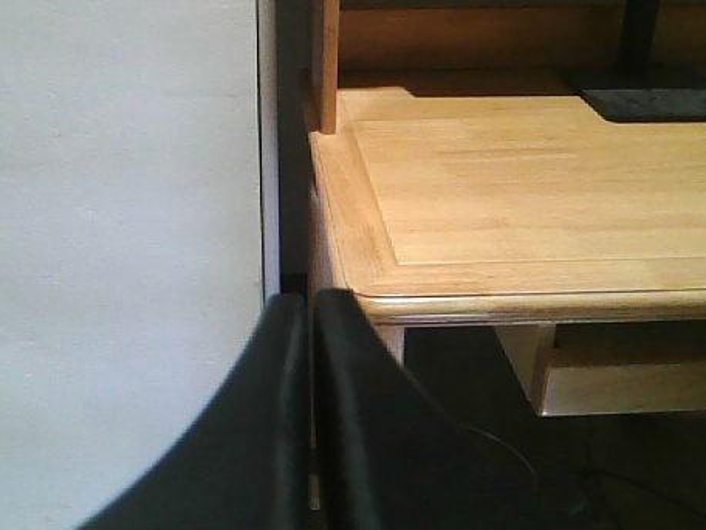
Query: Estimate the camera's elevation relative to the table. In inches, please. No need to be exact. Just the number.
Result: 12
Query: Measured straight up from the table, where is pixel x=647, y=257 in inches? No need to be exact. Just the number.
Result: 0
